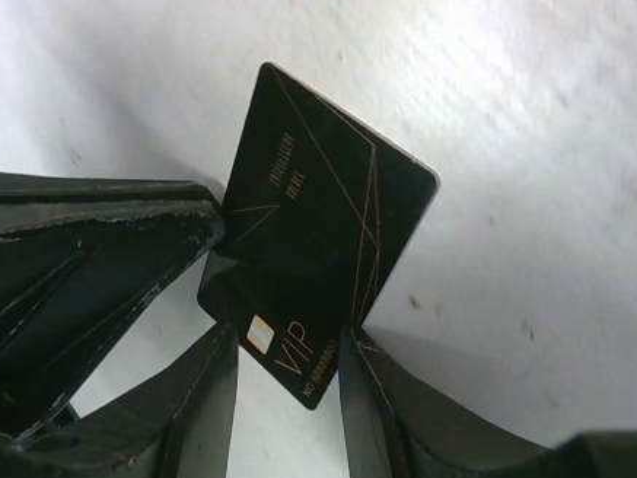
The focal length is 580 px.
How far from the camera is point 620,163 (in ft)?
0.32

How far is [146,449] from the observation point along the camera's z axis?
0.07 metres

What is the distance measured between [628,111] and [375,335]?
76 millimetres

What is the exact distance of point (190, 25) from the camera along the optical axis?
0.15 m

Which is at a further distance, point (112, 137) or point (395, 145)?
point (112, 137)

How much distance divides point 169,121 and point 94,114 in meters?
0.04

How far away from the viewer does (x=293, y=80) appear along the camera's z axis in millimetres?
136

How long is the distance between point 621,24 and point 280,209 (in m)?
0.09

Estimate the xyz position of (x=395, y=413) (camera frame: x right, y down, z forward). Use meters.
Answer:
(0.012, 0.027, 0.087)

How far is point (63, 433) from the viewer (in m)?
0.07

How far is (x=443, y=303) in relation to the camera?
12.9cm

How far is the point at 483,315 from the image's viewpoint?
0.12 meters

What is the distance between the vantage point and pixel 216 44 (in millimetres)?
148

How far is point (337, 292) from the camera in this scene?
14.7cm

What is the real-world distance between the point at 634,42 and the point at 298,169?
0.248ft

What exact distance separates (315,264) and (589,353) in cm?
6.6

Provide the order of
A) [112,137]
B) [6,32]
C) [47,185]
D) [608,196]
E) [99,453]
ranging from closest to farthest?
[99,453] < [608,196] < [47,185] < [112,137] < [6,32]

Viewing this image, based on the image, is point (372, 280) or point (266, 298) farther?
point (266, 298)

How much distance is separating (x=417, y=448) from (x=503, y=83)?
6.9 centimetres

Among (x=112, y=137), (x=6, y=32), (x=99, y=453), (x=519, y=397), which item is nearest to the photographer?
(x=99, y=453)

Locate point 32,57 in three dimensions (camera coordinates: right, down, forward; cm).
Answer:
(-10.3, -6.5, 20.5)

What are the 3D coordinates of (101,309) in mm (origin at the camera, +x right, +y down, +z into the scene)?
(-59, 19, 154)

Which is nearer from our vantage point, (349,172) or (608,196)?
(608,196)
